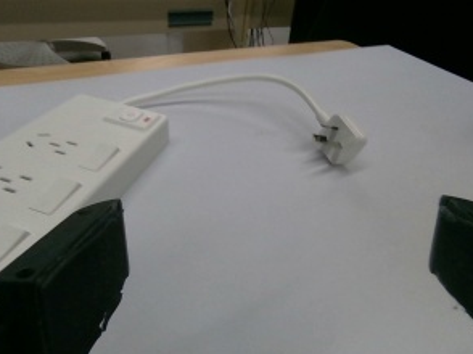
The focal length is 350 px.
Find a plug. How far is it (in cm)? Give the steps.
Position in the image: (341, 140)
Endpoints: (323, 123), (355, 155)
Span in the image = √((355 − 323)² + (155 − 123)²) = 45 px
Real span ≈ 3.9 cm
Distance = focal length × real span / span in the image = 350 × 3.9 / 45 = 30.3 cm
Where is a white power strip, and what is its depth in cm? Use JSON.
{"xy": [66, 164], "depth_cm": 22.7}
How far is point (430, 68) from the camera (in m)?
0.580
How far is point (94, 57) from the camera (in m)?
1.804
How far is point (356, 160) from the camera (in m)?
0.327
